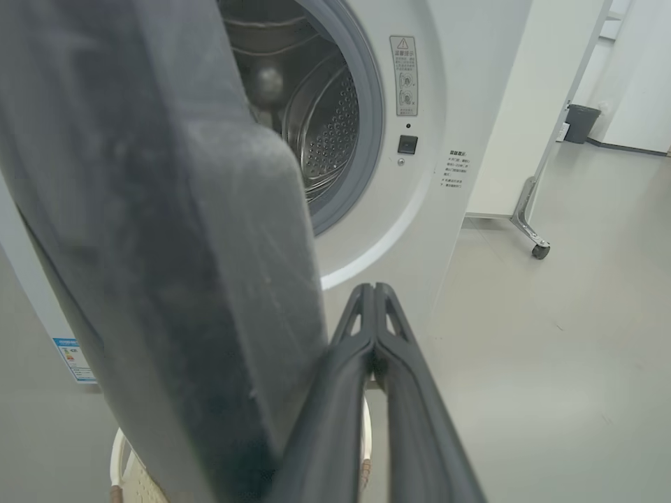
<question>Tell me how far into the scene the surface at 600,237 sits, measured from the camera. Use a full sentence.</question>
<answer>The scene depth at the surface at 600,237 is 1.289 meters.</answer>
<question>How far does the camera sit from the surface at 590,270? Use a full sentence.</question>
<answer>The distance from the camera to the surface at 590,270 is 1.085 meters.</answer>
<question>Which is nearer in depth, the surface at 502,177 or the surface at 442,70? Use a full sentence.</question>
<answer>Between the surface at 502,177 and the surface at 442,70, the one that comes first in depth is the surface at 442,70.</answer>
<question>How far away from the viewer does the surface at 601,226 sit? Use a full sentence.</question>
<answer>From the viewpoint of this photo, the surface at 601,226 is 1.371 meters away.</answer>
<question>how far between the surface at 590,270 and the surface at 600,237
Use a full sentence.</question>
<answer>The distance separating the surface at 590,270 and the surface at 600,237 is roughly 0.317 meters.</answer>
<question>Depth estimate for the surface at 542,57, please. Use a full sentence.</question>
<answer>From the lens, the surface at 542,57 is about 0.926 meters away.</answer>
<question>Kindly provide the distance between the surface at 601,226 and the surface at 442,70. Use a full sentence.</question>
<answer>The 3D distance between the surface at 601,226 and the surface at 442,70 comes to 1.464 meters.</answer>
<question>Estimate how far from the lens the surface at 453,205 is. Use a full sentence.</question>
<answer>The scene depth at the surface at 453,205 is 0.434 meters.</answer>
